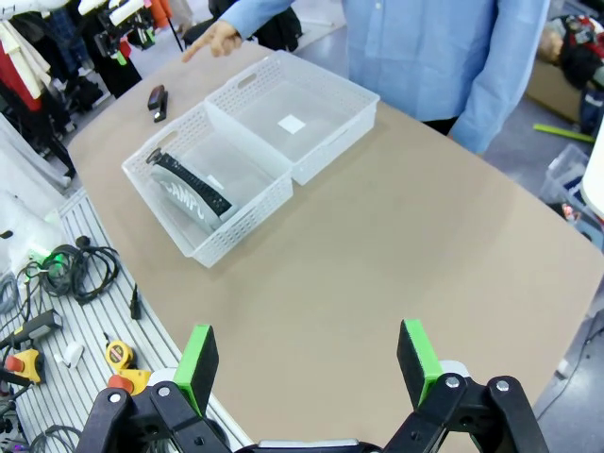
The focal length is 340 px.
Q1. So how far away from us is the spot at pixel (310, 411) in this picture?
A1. 16.6 inches

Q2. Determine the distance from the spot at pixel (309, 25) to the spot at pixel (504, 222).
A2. 108.4 inches

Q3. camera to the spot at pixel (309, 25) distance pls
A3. 101.9 inches

